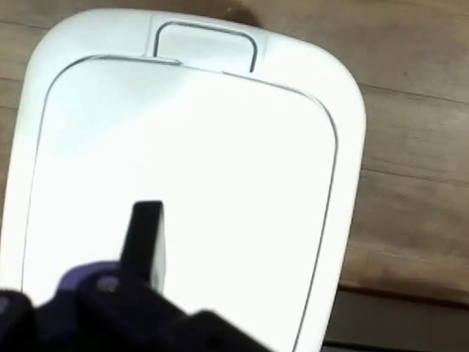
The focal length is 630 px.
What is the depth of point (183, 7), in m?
1.054
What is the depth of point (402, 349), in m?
1.014
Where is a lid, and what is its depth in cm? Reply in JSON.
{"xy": [206, 141], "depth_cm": 53.8}
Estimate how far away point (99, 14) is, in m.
0.532
